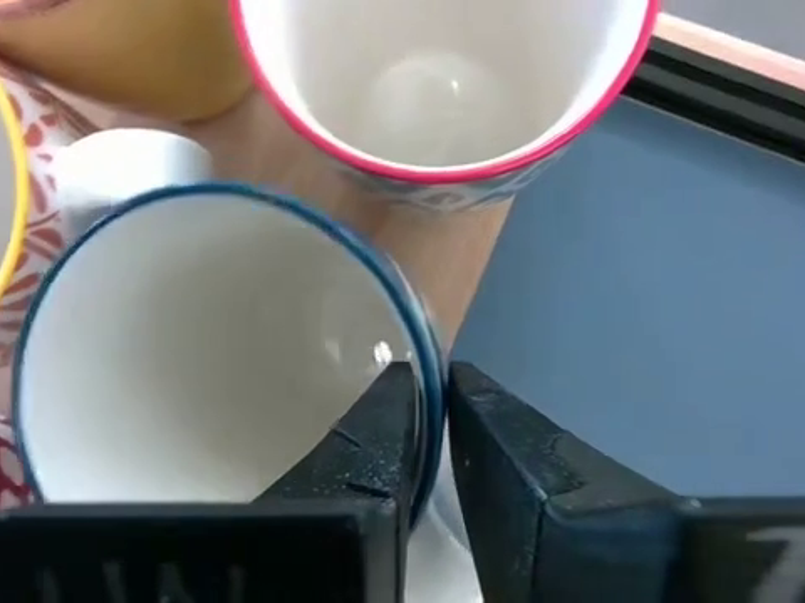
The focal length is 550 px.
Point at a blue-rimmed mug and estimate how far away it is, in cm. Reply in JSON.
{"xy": [222, 317], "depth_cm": 13.9}
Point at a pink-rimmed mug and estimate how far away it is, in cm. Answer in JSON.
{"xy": [443, 91], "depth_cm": 19.3}
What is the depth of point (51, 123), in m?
0.124
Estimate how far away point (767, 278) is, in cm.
24.4
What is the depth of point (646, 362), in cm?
24.8
